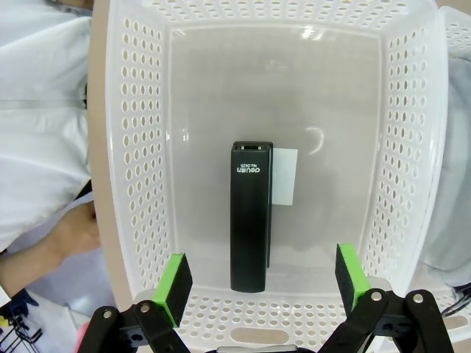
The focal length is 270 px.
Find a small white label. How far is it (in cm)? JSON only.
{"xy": [283, 176], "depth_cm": 22.7}
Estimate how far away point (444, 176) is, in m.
0.205
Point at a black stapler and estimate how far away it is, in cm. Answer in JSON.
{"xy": [251, 216], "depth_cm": 19.2}
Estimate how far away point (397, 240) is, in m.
0.173
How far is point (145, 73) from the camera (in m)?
0.182
